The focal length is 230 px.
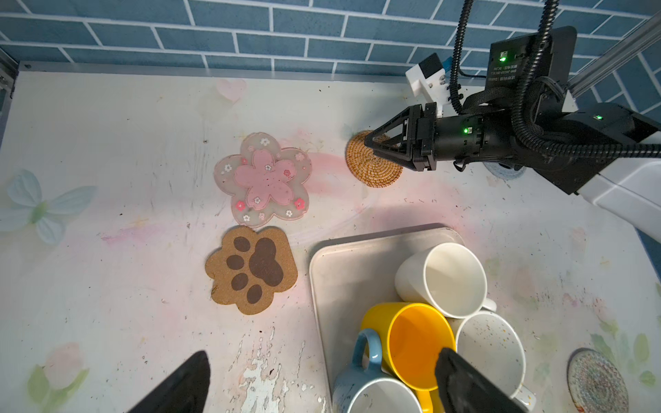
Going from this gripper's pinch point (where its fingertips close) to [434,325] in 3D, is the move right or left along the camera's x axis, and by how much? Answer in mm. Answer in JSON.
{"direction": "right", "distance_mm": 132}

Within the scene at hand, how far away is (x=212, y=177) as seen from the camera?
36.2 centimetres

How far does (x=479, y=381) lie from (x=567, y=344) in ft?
1.716

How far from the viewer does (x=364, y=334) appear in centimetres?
26.7

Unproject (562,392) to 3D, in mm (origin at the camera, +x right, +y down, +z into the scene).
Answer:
(391, 257, 376)

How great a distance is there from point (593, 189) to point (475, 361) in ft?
0.782

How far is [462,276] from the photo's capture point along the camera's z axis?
0.300 meters

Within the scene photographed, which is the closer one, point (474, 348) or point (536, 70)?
point (536, 70)

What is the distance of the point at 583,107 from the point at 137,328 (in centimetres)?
101.3

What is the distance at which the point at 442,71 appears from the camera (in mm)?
302

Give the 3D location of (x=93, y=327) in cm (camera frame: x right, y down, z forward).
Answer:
(-28.4, 11.9, 28.6)

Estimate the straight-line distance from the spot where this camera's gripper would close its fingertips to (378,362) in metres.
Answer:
0.185

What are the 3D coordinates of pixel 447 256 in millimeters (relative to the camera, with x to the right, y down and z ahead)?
(161, 41, 300)

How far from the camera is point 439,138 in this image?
294 millimetres

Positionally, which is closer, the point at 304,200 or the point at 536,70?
the point at 536,70

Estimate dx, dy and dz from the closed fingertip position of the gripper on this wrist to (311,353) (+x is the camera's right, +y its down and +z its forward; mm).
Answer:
(-15, 119, 228)

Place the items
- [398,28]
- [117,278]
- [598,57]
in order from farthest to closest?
1. [598,57]
2. [398,28]
3. [117,278]

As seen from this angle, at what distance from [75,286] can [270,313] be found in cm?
24.7

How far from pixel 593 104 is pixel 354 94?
599mm

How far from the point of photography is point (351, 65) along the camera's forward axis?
47.7 centimetres

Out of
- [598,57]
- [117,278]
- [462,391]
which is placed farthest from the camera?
[598,57]

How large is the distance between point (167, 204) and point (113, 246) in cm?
8.1

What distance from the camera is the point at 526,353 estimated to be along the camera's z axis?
38.2 centimetres

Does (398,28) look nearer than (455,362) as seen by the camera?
No

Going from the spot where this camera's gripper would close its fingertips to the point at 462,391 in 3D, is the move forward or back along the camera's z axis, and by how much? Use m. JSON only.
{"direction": "back", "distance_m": 0.020}

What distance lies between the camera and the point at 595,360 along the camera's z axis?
39.8 centimetres

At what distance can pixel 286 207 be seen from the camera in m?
0.371
